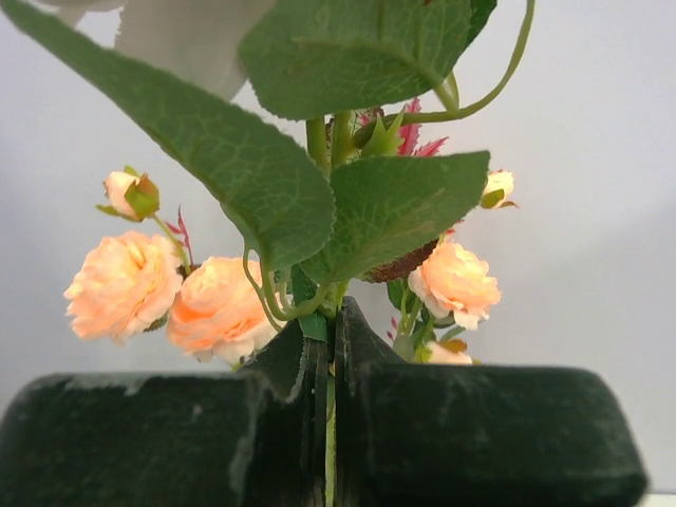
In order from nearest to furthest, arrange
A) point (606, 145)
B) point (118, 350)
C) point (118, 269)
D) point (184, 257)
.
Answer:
point (118, 269)
point (184, 257)
point (606, 145)
point (118, 350)

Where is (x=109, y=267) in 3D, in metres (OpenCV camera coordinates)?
(-0.128, 0.007, 0.229)

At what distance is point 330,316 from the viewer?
0.12m

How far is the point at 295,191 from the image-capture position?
0.270 ft

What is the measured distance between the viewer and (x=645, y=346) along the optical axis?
47.7cm

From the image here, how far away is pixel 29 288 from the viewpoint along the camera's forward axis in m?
0.40

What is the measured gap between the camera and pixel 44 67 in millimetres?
314

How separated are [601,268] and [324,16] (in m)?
0.45

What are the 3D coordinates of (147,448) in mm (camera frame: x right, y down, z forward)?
(-14, 14, 30)

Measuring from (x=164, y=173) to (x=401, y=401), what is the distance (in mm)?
369

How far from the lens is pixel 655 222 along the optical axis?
1.320ft

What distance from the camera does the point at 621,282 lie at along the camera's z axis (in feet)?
1.42

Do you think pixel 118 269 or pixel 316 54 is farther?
pixel 118 269

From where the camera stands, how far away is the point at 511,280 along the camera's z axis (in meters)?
0.42

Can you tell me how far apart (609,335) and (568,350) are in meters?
0.05

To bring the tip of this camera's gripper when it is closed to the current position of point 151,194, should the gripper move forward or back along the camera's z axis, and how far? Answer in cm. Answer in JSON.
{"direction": "forward", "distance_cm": 8.5}

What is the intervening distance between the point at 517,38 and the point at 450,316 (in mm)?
227

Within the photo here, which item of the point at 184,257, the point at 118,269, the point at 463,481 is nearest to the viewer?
the point at 463,481

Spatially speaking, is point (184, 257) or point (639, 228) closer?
point (184, 257)

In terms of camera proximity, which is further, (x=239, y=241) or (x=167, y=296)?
(x=239, y=241)

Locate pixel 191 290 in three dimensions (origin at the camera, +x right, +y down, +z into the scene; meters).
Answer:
(-0.084, 0.020, 0.236)

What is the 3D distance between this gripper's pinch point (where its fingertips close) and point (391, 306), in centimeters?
27.4

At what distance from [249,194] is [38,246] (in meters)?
0.40

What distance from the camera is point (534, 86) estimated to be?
341mm

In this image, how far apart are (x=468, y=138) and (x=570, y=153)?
3.80 inches

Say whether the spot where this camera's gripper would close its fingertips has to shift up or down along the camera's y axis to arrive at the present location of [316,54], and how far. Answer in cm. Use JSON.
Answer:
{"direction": "up", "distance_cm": 5.7}

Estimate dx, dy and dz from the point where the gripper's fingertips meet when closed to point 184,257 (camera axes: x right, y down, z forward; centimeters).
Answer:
(-9.7, -1.7, 12.0)
